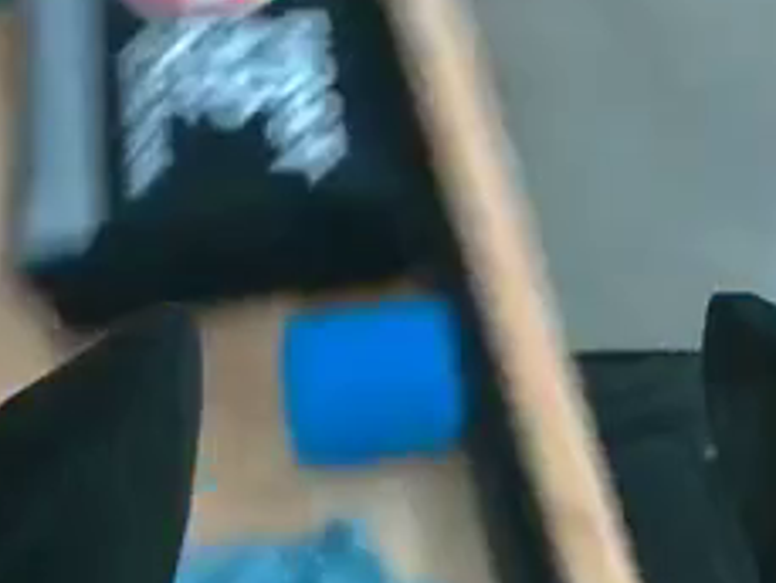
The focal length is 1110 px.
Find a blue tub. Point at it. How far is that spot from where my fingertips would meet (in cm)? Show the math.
Where the fingertips would meet: pixel (483, 362), depth ≈ 10.9 cm
Blue tub: pixel (374, 384), depth ≈ 34.0 cm
Ahead = object depth − fingertip depth = 34.0 − 10.9 = 23.1 cm
Right of the fingertips ≈ -1.1 cm
Down from the fingertips ≈ 4.6 cm
Straight-line distance = √(ahead² + right² + down²) = √(23.1² + (-1.1)² + 4.6²) = 23.6 cm
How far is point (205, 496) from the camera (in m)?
0.366
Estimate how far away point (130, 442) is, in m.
0.083
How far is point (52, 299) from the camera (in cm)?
35.9
